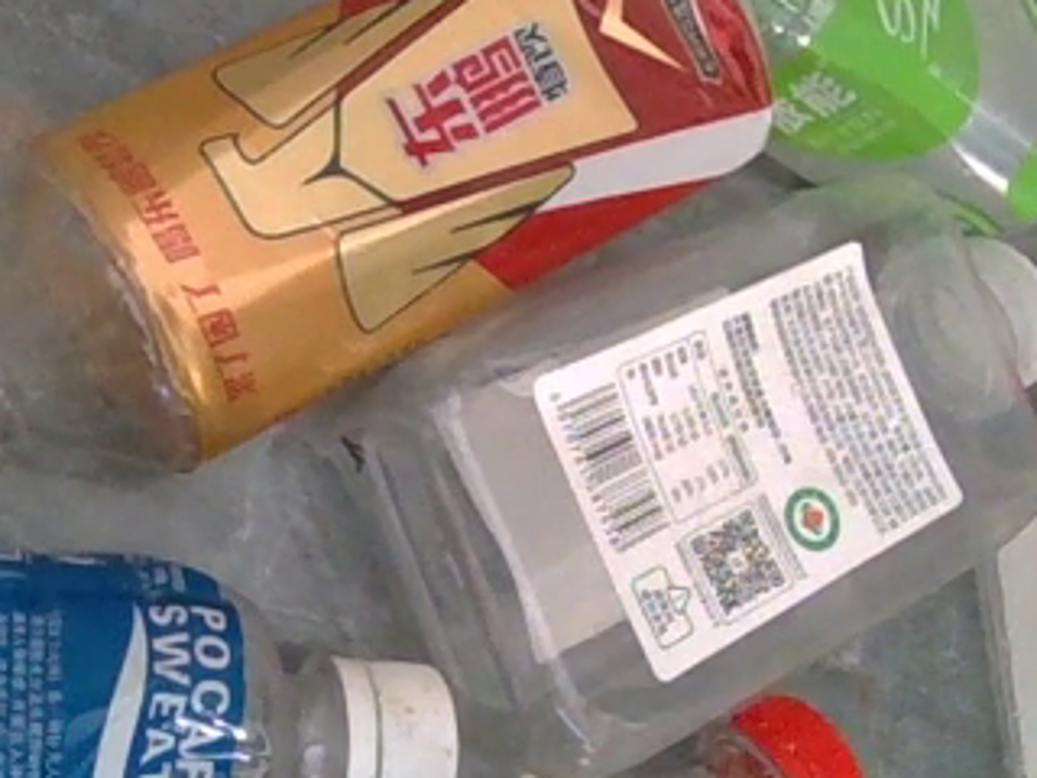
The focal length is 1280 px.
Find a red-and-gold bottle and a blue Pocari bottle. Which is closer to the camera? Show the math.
Red-and-gold bottle: pixel (364, 163), depth ≈ 21.5 cm
Blue Pocari bottle: pixel (40, 763), depth ≈ 18.3 cm
Compare the depths: 18.3 < 21.5
Answer: blue Pocari bottle
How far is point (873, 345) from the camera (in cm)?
26.6
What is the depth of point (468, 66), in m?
0.226
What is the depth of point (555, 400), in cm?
23.5
